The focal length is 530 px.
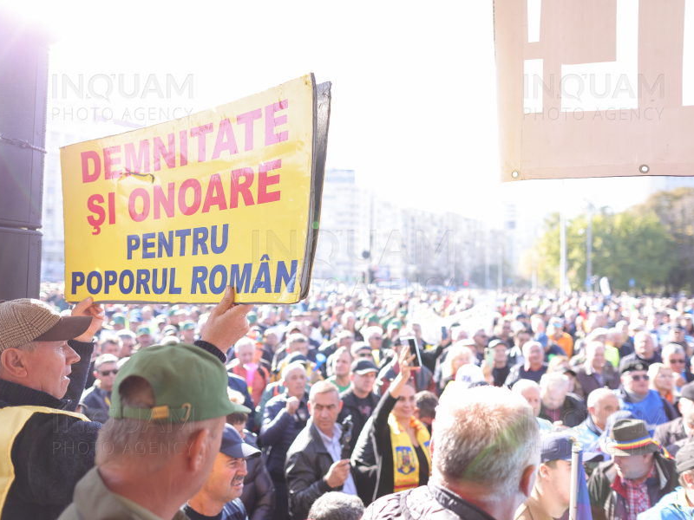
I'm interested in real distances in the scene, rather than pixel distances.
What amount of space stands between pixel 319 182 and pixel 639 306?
3226 cm

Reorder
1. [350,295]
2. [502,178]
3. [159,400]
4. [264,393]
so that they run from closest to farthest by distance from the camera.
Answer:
[159,400], [502,178], [264,393], [350,295]

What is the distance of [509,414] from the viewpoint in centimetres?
165

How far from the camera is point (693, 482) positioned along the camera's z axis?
2.83 metres

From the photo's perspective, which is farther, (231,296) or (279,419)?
(279,419)

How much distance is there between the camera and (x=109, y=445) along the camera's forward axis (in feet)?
4.25

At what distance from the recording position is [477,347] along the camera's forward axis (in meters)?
9.48

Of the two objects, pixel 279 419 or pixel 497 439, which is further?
pixel 279 419

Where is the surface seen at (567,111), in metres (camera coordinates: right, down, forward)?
(0.90, -0.61, 2.13)

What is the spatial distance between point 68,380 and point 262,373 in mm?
5314

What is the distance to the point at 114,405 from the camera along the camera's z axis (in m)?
1.33

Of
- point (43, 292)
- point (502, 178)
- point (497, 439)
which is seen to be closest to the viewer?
point (497, 439)

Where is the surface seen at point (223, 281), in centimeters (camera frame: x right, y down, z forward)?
(-50, 9, 214)

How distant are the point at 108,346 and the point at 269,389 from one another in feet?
8.71

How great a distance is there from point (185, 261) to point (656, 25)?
2.12 metres

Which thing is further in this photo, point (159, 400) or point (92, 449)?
point (92, 449)

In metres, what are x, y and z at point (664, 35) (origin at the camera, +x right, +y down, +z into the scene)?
(1.22, -0.86, 2.01)

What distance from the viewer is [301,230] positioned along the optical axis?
1.91 m

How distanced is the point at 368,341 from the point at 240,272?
26.5 ft

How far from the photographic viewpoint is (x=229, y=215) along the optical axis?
2162 mm

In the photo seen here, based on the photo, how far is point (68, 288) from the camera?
2.70m

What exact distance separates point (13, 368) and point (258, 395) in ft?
17.5

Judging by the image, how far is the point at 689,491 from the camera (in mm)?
2830
